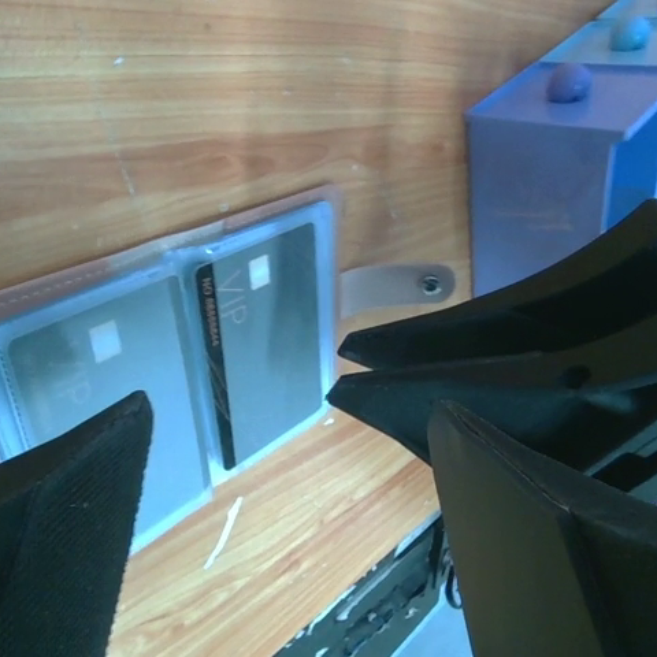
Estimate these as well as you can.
sideways move needed to align with the dark card printed VIP at [256, 286]?
Answer: left 13 millimetres
Along the approach axis only, how far from the fingertips to the dark card printed VIP at [256, 286]?
Answer: 63 millimetres
